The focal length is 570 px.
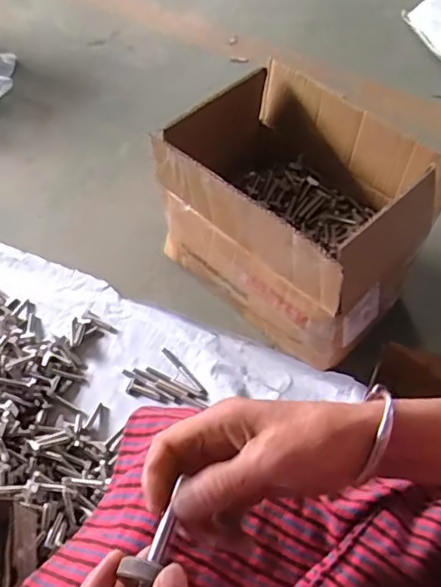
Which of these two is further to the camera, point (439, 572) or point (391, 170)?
point (391, 170)

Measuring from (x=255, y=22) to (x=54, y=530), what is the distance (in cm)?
128.9

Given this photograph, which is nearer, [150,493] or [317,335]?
[150,493]

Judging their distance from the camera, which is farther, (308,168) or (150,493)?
(308,168)

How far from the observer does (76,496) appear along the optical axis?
721 mm

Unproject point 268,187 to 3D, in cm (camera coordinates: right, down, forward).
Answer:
(7.7, -16.7, 91.5)

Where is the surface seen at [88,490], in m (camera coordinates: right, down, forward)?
(-0.170, 0.256, 0.730)

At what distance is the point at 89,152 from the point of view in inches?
44.14

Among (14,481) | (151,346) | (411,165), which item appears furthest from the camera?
(151,346)

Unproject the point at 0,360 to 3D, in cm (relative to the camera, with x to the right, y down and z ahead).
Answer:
(-32.3, 10.0, 83.7)

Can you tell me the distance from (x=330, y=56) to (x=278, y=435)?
4.416 ft

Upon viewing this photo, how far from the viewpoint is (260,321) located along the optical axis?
2.828ft

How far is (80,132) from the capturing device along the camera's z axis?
1153 mm

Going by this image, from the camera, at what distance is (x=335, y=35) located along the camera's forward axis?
1.422 metres

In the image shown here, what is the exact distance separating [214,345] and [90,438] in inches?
9.19

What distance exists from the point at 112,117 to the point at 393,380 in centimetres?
75.2

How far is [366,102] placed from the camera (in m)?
1.258

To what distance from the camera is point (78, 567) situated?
387mm

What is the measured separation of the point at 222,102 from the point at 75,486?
608 mm

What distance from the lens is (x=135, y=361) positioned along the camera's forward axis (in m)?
0.889

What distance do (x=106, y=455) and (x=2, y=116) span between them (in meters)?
0.814

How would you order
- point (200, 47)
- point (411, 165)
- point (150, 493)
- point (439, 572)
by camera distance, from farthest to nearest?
point (200, 47) → point (411, 165) → point (439, 572) → point (150, 493)

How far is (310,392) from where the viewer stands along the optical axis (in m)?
0.840
